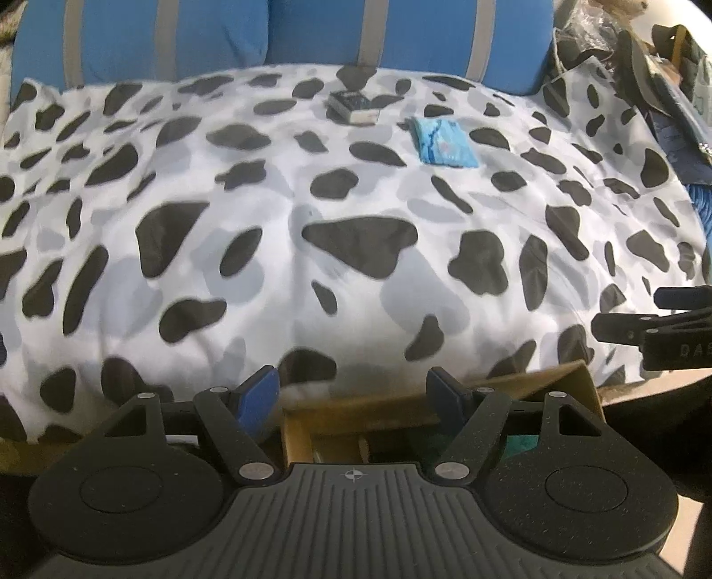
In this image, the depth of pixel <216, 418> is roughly 0.080m.
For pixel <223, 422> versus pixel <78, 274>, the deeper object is pixel <78, 274>.
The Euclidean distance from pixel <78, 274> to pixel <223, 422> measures 0.290m.
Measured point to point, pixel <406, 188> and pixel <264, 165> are 0.161m apart.
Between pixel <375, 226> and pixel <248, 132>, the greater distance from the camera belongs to pixel <248, 132>.
